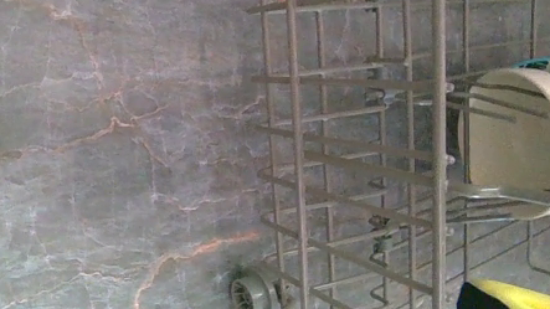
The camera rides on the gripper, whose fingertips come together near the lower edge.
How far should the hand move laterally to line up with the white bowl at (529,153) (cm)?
24.2 cm right.
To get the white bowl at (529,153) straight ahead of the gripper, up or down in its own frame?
Down.
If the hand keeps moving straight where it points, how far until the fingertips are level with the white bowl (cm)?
26.0 cm.
